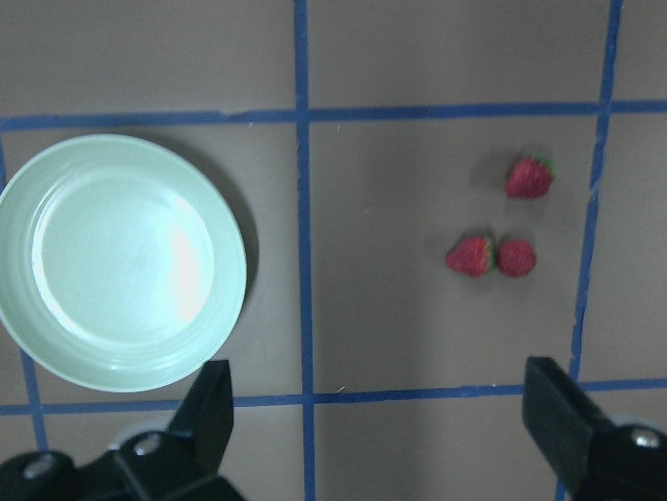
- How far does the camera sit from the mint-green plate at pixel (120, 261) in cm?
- Approx. 39.4 cm
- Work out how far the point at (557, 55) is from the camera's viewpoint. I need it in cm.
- Approx. 37.5 cm
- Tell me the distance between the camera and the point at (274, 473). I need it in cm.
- Approx. 45.2 cm
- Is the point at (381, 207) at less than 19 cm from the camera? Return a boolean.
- False
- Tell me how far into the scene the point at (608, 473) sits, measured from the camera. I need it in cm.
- Approx. 8.6 cm
